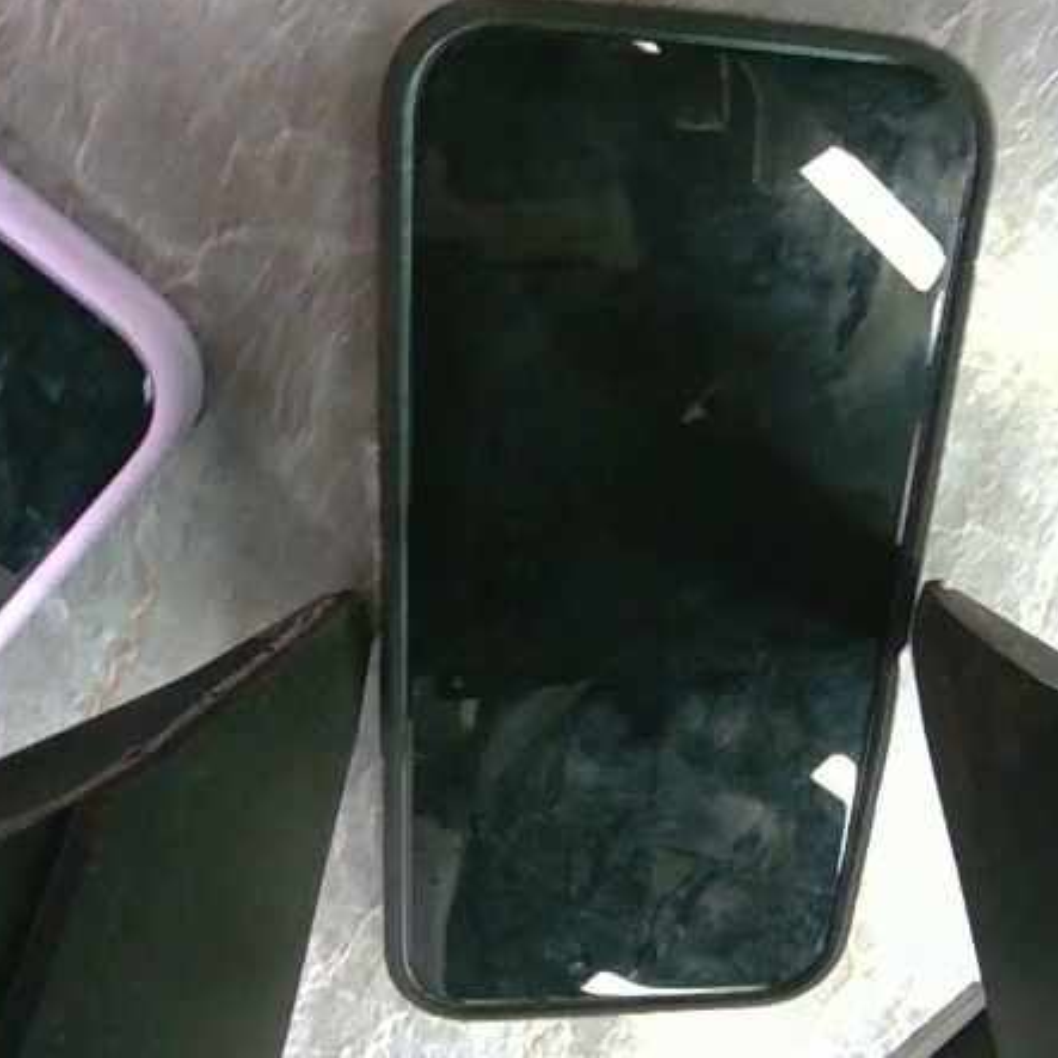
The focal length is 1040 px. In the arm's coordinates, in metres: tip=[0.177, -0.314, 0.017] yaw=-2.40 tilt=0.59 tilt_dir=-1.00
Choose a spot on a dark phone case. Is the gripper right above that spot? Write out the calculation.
Dark phone case: pixel (493, 8)
Spot straight below the gripper: (642, 616)
Gap right in the image ~ -0.018 m
Gap up in the image ~ 0.080 m
Image right, in the arm's axes = (cos(yaw), sin(yaw)) = (cos(-2.40), sin(-2.40)) = (-0.737, -0.675)
Image up, in the arm's axes = (-sin(yaw), cos(yaw)) = (0.675, -0.737)
Move = gap right * image right + gap up * image up = -0.018 * (-0.737, -0.675) + 0.080 * (0.675, -0.737) = (0.067, -0.047) m
New position = tip + move = (0.177, -0.314) + (0.067, -0.047) = (0.244, -0.361) m
Length of the move = sqrt(0.067**2 + (-0.047)**2) = 0.082 m
Lined up (within 0.02 m)? 0.082 >= 0.02, so no
